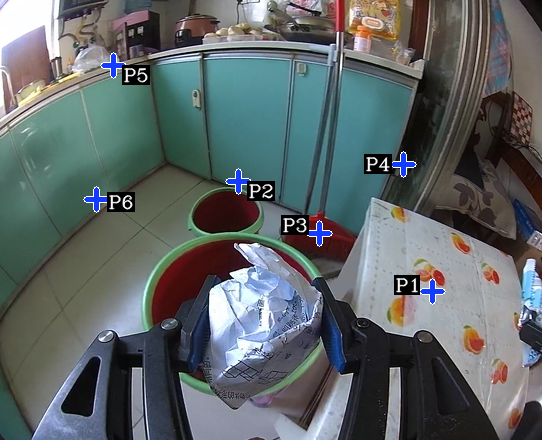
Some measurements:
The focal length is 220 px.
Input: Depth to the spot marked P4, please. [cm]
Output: 74.6 centimetres
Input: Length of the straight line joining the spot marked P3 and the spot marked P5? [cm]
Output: 127.4 centimetres
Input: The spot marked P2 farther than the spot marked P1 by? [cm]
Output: 82.2 centimetres
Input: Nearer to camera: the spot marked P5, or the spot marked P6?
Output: the spot marked P5
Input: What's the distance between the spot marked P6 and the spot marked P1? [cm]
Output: 145.3 centimetres
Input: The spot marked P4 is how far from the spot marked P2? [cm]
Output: 79.5 centimetres
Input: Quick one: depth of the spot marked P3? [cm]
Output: 81.6 centimetres
